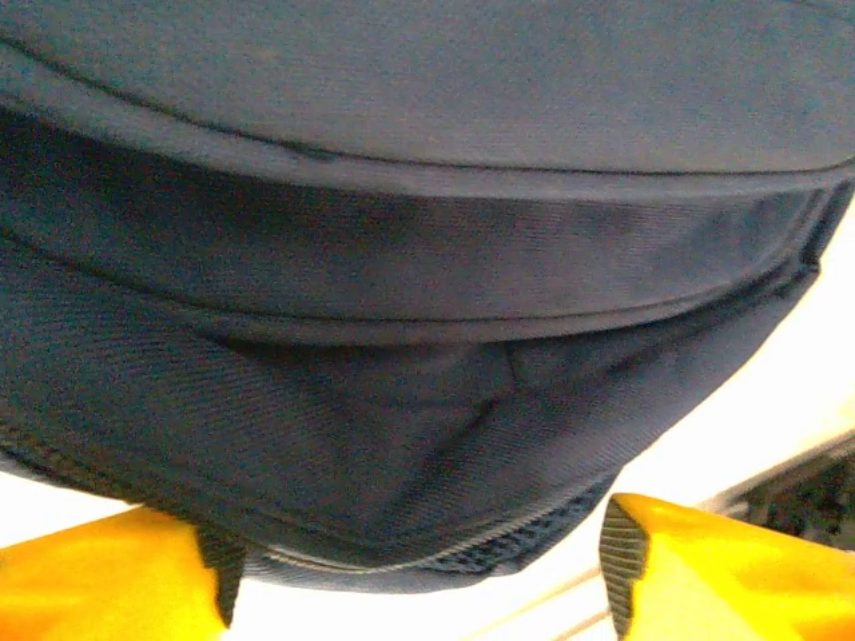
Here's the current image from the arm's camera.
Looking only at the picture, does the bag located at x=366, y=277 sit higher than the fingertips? Yes.
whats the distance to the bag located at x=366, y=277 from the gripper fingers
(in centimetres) Close to 4.4 centimetres.
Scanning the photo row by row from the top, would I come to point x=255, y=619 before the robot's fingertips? No.
